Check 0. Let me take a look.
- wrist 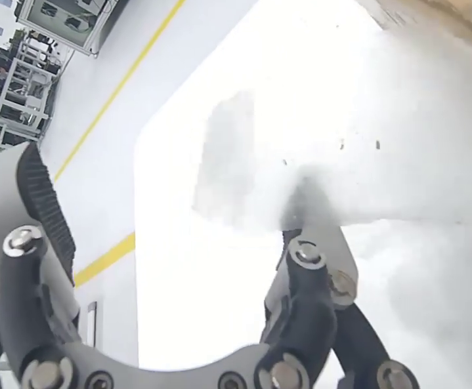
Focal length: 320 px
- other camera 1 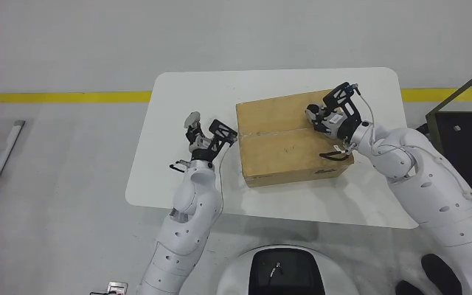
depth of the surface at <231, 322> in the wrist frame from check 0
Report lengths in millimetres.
327
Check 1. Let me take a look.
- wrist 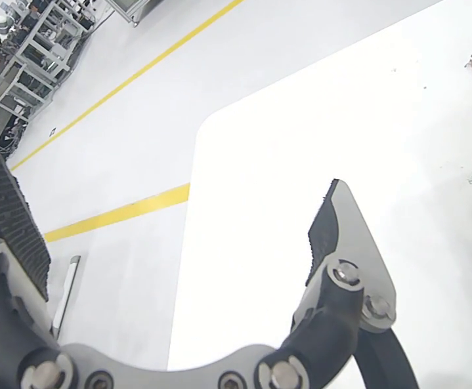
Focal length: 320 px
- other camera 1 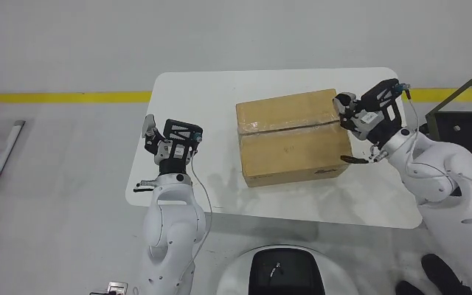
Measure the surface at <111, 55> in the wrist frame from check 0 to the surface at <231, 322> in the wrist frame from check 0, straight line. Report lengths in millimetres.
3087
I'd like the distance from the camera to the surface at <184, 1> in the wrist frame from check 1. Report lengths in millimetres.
2666
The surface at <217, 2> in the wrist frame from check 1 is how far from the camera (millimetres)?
2266
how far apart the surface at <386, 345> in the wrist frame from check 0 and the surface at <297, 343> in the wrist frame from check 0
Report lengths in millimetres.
193
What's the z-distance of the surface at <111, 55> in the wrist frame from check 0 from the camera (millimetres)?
2771
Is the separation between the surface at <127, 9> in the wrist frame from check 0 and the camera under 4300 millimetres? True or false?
True.
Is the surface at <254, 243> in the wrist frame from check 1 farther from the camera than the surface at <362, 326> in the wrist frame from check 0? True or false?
True.
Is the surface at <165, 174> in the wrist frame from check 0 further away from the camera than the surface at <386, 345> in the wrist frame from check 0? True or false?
True.
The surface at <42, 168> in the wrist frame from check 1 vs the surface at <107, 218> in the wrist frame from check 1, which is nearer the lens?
surface at <107, 218> in the wrist frame from check 1
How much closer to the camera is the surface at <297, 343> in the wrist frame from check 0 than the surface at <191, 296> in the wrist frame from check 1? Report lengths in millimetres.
420
